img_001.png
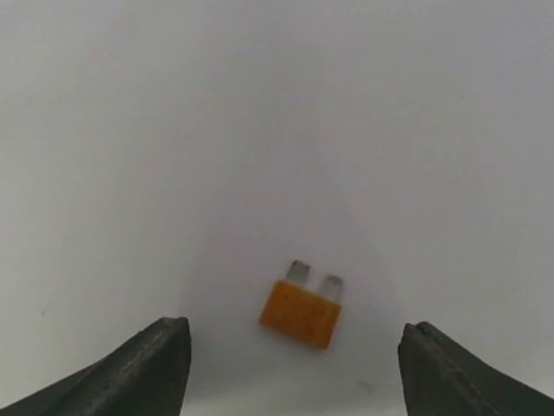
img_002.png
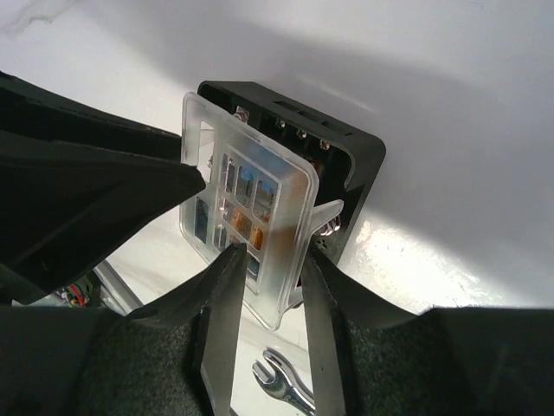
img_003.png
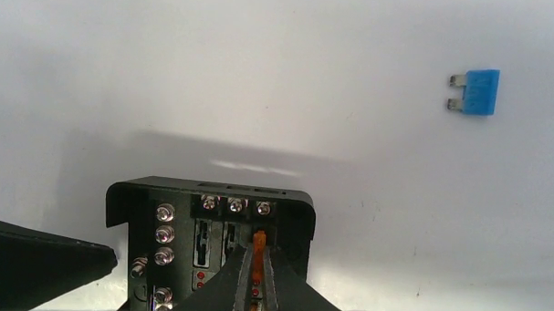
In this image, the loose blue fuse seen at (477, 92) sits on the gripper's right.
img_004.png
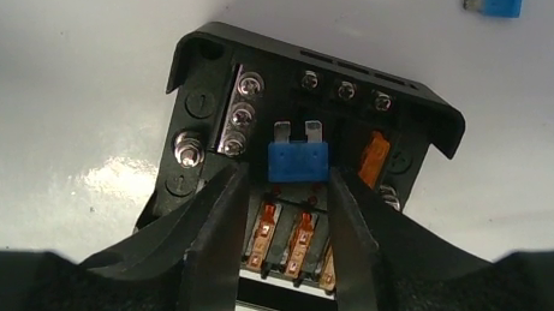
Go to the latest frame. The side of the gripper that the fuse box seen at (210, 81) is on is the left.
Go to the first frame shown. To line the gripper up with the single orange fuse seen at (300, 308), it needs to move 0.4 cm right.
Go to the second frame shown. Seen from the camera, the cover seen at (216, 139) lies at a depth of 15.2 cm.
